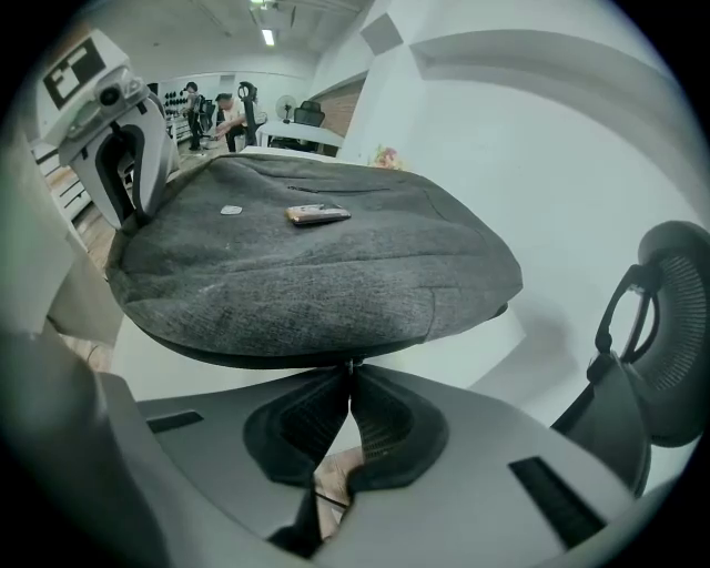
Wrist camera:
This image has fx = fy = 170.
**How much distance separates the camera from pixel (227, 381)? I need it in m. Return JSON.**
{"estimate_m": 0.09}

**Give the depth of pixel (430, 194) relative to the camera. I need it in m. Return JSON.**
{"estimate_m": 0.23}

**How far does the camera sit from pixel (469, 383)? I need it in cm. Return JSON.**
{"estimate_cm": 15}

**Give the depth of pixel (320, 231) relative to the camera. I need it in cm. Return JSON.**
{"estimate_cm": 16}

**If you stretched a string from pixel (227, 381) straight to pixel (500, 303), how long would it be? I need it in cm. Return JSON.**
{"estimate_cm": 24}

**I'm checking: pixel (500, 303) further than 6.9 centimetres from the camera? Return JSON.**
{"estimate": true}

